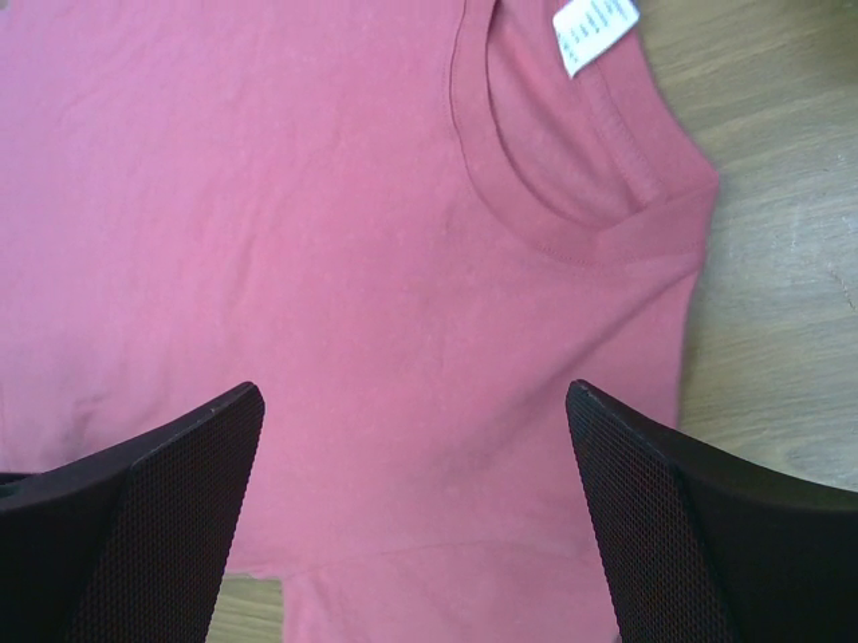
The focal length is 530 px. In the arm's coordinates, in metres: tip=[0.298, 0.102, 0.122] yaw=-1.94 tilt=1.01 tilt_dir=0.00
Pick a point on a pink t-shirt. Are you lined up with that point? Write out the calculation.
Pink t-shirt: pixel (365, 208)
Where the gripper would land if lowered vertically: (539, 372)
Gap right in the picture ≈ -0.096 m
Gap up in the picture ≈ 0.089 m
Picture right, in the arm's axes = (cos(yaw), sin(yaw)) = (cos(-1.94), sin(-1.94)) = (-0.361, -0.933)
Picture up, in the arm's axes = (-sin(yaw), cos(yaw)) = (0.933, -0.361)
Move = gap right × picture right + gap up × picture up = -0.096 × (-0.361, -0.933) + 0.089 × (0.933, -0.361) = (0.118, 0.057) m
Goal = tip + move = (0.298, 0.102) + (0.118, 0.057) = (0.416, 0.159) m
Length of the move = √(0.118² + 0.057²) = 0.131 m
Lined up (within 0.02 m)? 0.131 ≥ 0.02, so no
